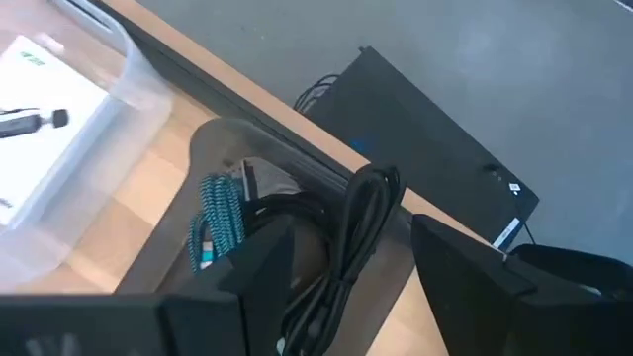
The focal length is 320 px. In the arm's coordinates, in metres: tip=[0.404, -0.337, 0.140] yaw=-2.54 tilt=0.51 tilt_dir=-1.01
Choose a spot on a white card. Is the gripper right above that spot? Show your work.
White card: pixel (41, 119)
Going straight down, the gripper lands at: (324, 227)
Gap right in the picture ≈ -0.202 m
Gap up in the picture ≈ 0.075 m
Picture right, in the arm's axes = (cos(yaw), sin(yaw)) = (cos(-2.54), sin(-2.54)) = (-0.824, -0.566)
Picture up, in the arm's axes = (-sin(yaw), cos(yaw)) = (0.566, -0.824)
Move = gap right · picture right + gap up · picture up = -0.202 · (-0.824, -0.566) + 0.075 · (0.566, -0.824) = (0.209, 0.053) m
New position = tip + move = (0.404, -0.337) + (0.209, 0.053) = (0.613, -0.284) m
Distance to move = √(0.209² + 0.053²) = 0.216 m
Lined up (within 0.02 m)? 0.216 ≥ 0.02, so no
